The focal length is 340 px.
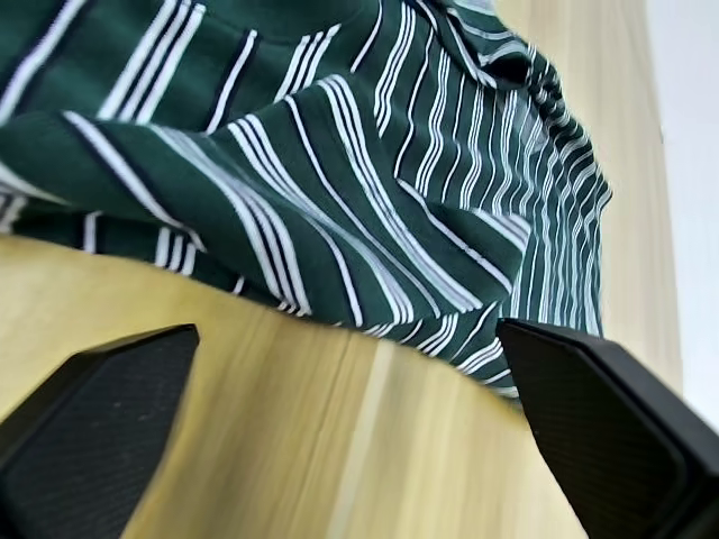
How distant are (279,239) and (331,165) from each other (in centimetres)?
4.6

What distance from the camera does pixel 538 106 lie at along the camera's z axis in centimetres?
29.0

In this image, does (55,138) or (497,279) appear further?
(497,279)

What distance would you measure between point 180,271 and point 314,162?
0.066 meters

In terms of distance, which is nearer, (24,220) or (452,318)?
(24,220)

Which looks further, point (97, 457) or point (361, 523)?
point (361, 523)

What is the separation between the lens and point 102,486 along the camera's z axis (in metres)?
0.064

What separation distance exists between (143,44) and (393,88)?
117 millimetres

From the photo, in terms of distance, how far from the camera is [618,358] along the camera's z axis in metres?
0.061

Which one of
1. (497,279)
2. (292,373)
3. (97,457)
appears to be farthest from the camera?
(497,279)

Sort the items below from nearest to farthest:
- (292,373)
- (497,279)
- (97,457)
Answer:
(97,457)
(292,373)
(497,279)

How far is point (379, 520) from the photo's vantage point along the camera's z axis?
0.148 meters

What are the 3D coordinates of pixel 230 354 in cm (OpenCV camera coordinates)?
(-4.5, 2.3, 11.9)

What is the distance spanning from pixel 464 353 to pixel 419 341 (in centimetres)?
3.1

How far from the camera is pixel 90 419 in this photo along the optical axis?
61 mm

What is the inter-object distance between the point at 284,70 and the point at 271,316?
98 mm

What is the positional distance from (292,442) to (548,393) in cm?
9.4

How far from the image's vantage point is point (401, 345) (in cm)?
16.4

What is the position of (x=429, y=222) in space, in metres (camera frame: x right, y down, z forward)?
(0.037, -0.035, 0.177)

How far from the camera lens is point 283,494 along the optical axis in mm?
125

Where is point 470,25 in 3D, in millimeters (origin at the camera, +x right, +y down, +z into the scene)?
(77, -183, 235)

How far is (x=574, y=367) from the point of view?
2.52 inches

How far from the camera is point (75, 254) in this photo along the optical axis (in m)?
0.098
